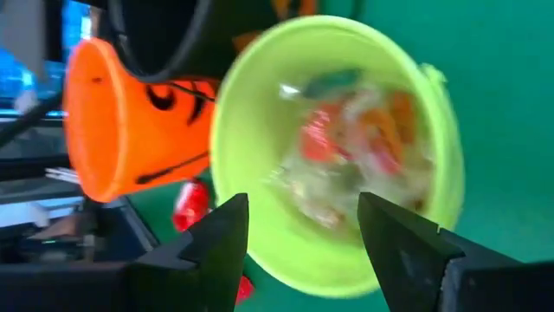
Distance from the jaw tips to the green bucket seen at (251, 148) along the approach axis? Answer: 10.8 cm
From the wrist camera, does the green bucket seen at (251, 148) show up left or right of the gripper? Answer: left
